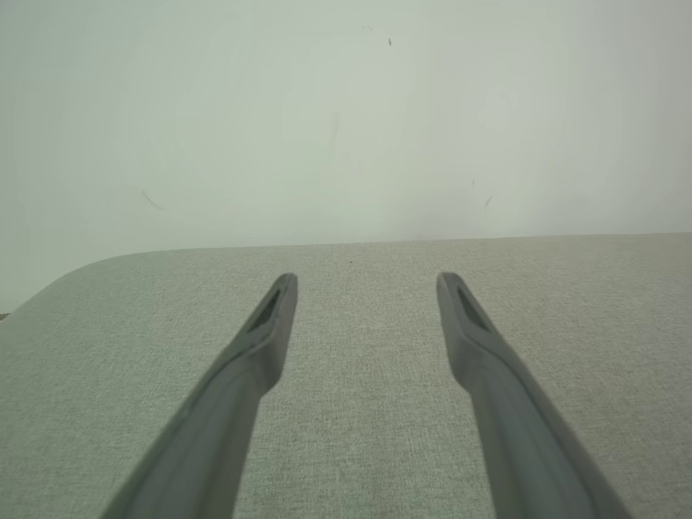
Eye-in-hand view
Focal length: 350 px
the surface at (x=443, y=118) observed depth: 20.4 inches.
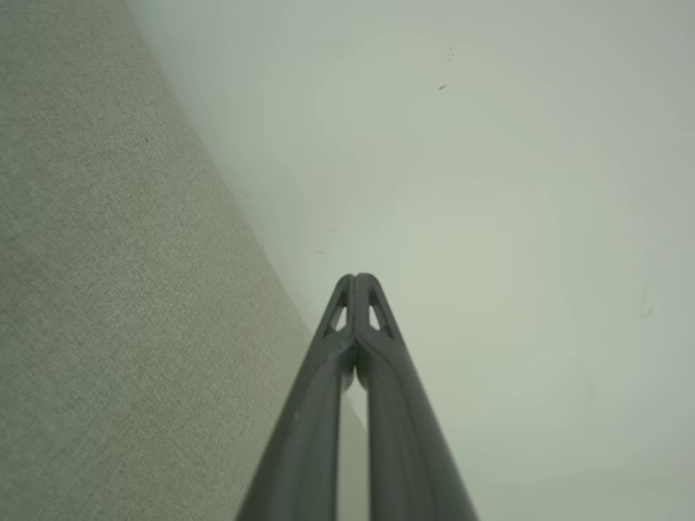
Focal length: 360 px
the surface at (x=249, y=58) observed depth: 15.3 inches.
